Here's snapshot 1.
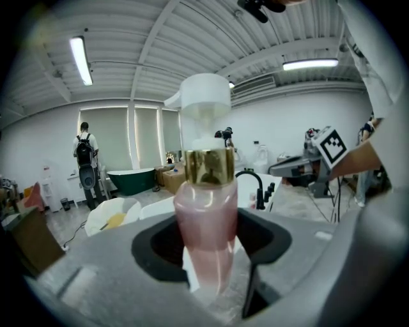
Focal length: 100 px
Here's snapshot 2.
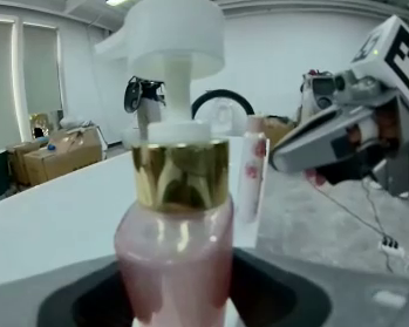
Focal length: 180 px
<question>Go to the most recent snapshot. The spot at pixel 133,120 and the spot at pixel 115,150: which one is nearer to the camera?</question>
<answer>spot at pixel 115,150</answer>
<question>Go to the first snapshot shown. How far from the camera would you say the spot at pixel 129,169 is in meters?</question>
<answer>2.36</answer>
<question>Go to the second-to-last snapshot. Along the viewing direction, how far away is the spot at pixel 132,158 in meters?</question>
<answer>2.38</answer>
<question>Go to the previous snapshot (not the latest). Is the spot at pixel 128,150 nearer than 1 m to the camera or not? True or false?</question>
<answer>false</answer>
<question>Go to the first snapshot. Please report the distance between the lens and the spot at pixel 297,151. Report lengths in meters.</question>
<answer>2.15</answer>
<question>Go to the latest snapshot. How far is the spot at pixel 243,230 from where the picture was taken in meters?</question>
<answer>0.35</answer>
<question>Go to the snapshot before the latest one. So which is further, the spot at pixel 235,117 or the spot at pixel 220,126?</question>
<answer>spot at pixel 220,126</answer>
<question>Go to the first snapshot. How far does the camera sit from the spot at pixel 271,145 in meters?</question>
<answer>2.67</answer>
